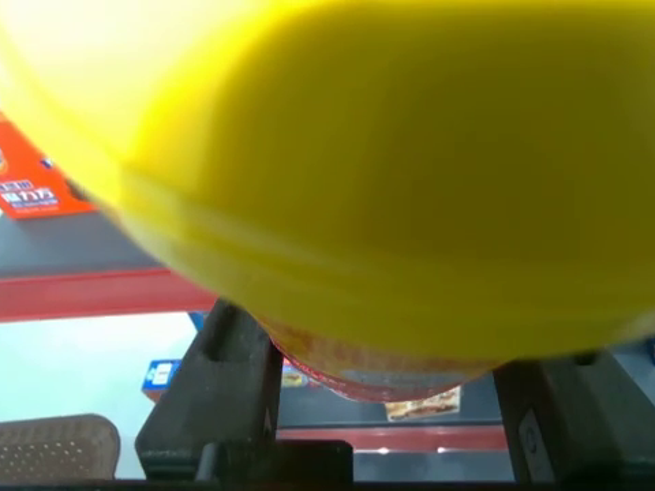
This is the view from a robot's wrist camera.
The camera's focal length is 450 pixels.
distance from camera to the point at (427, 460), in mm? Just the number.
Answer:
642
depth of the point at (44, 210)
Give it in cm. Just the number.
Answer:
41.5
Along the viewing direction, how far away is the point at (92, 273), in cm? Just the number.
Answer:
36.4
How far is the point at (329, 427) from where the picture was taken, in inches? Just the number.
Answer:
25.6
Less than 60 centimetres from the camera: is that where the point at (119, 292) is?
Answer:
yep
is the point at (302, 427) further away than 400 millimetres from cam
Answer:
yep
